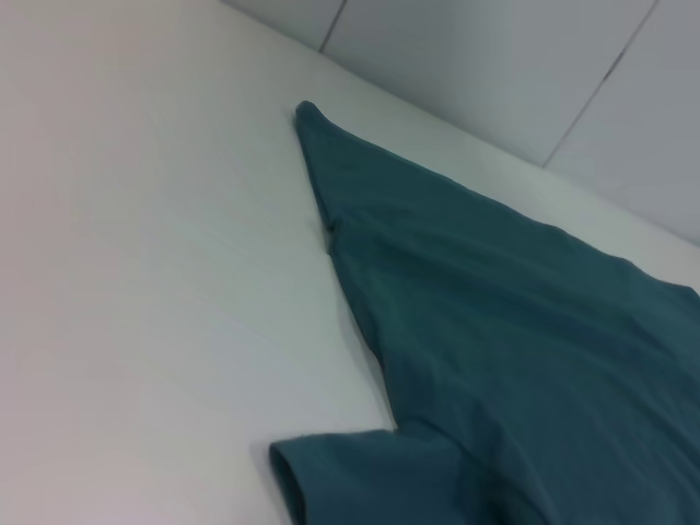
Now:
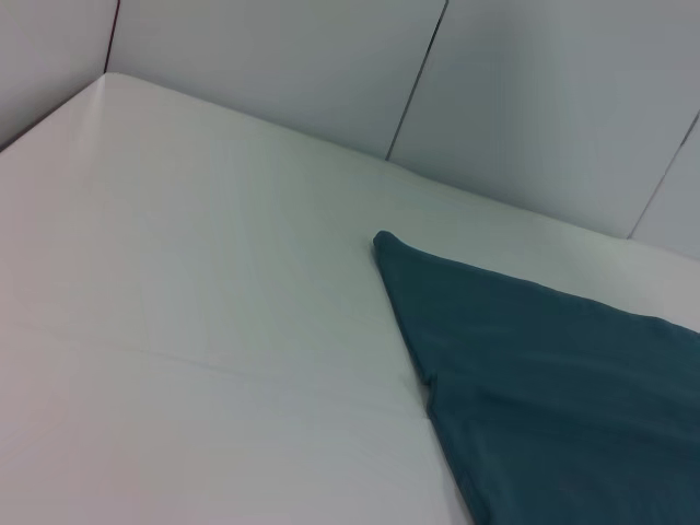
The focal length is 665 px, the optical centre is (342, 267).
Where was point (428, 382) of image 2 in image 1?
[331, 226]
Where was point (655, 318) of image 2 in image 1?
[556, 228]
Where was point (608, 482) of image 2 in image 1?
[489, 332]
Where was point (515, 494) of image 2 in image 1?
[401, 321]
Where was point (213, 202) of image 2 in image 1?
[131, 41]
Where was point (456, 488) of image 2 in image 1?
[346, 308]
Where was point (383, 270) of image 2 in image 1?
[302, 136]
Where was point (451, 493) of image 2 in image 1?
[340, 311]
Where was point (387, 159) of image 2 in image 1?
[321, 51]
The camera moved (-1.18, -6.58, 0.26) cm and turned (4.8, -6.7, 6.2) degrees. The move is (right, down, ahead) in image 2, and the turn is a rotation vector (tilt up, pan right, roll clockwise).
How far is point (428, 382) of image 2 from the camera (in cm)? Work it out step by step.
Same point in image 1: (331, 226)
Lens distortion: small
With the camera's turn undone = (331, 226) rotated by (-4.8, 6.7, -6.2) degrees = (407, 279)
Disparity in y = 279 - 382 = -103 px
Pixels from centre = 279 - 267 = 12 px
Depth = (focal length · move down - pixels from centre · move ahead) / disparity = (665 · (-6.58) - 12 · 0.26) / (-103) = (-4375.7 - 3.12) / (-103) = -4378.82 / (-103) = 42.5 cm
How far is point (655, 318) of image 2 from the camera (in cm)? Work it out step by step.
Same point in image 1: (556, 228)
Lens distortion: small
With the camera's turn undone = (556, 228) rotated by (-4.8, 6.7, -6.2) degrees = (642, 255)
Disparity in y = 255 - 318 = -63 px
Pixels from centre = 255 - 267 = -12 px
Depth = (focal length · move down - pixels from centre · move ahead) / disparity = (665 · (-6.58) - (-12) · 0.26) / (-63) = (-4375.7 - (-3.12)) / (-63) = -4372.58 / (-63) = 69.4 cm
